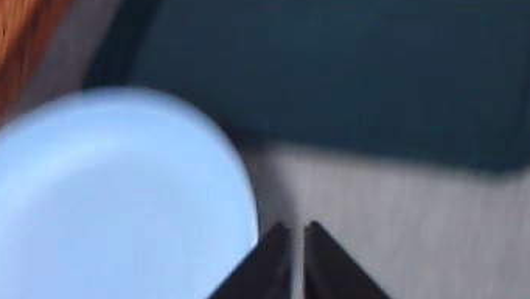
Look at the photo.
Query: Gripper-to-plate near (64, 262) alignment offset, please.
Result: Left by 0.122 m, then down by 0.155 m.
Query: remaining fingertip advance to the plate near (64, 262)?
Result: Approximately 0.206 m.
